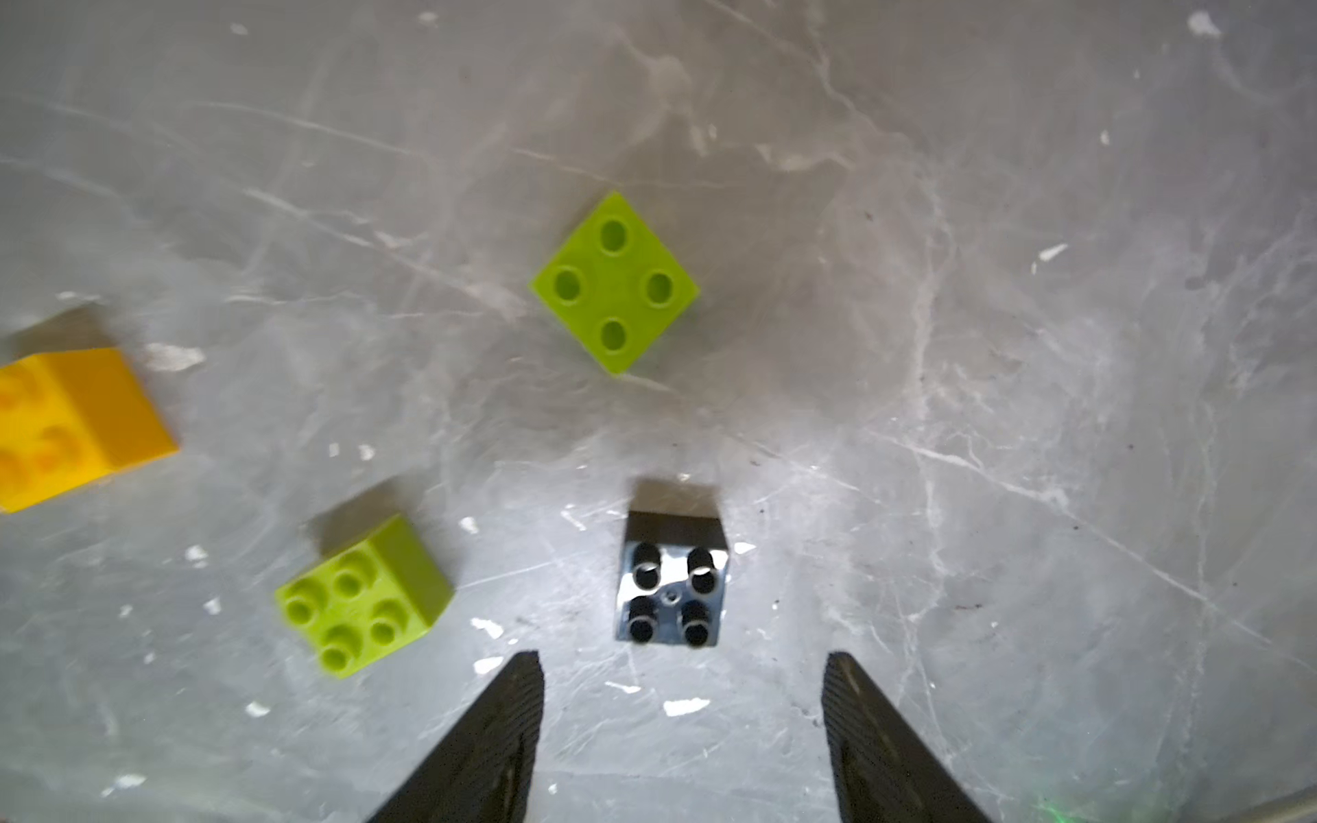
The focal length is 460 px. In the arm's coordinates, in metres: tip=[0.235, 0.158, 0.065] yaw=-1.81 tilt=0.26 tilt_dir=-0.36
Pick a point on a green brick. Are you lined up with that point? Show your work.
Green brick: pixel (614, 284)
Going straight down, the gripper lands at: (673, 571)
Offset right in the image ≈ -0.015 m
Offset up in the image ≈ 0.076 m
Image right, in the arm's axes = (cos(yaw), sin(yaw)) = (cos(-1.81), sin(-1.81)) = (-0.237, -0.972)
Image up, in the arm's axes = (-sin(yaw), cos(yaw)) = (0.972, -0.237)
Move = offset right · image right + offset up · image up = -0.015 · (-0.237, -0.972) + 0.076 · (0.972, -0.237) = (0.077, -0.003) m
New position = tip + move = (0.235, 0.158) + (0.077, -0.003) = (0.312, 0.155) m
Length of the move = √(0.077² + (-0.003)²) = 0.077 m
Lined up (within 0.02 m)? 0.077 ≥ 0.02, so no
